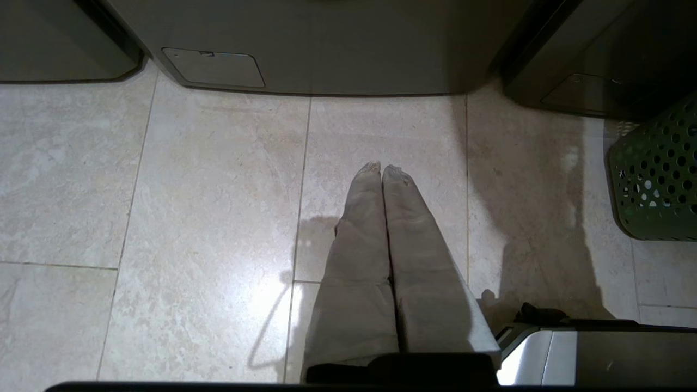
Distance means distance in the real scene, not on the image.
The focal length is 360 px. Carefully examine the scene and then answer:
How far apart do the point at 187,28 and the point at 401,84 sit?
1.248ft

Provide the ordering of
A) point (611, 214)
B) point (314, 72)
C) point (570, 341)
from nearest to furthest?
point (570, 341) < point (314, 72) < point (611, 214)

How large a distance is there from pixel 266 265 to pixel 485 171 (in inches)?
18.67

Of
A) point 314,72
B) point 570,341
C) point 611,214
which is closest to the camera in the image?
point 570,341

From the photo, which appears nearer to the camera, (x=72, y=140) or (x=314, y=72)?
(x=314, y=72)

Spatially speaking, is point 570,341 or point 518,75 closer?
point 570,341

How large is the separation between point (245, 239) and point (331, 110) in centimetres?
31.4

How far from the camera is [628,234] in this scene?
698mm

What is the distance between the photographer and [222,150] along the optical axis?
72.5cm

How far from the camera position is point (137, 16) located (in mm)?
529

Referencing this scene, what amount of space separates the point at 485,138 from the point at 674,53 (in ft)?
0.998

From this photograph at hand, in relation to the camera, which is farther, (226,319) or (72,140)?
(72,140)

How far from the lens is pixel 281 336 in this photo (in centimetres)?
65.8

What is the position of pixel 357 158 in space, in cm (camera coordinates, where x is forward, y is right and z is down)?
(72.9, 1.8, -8.4)

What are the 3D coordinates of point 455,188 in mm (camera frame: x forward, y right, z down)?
(717, 214, -23)

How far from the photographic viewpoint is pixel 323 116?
2.443ft

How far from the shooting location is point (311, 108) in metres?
0.748

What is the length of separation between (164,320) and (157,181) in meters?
0.268

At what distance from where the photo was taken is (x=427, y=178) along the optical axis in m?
0.721

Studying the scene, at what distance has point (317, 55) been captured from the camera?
0.601 m

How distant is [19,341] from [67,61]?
1.723 feet

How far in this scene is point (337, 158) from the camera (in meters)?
0.728

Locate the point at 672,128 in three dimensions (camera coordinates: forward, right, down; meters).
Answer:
(0.559, 0.511, -0.112)
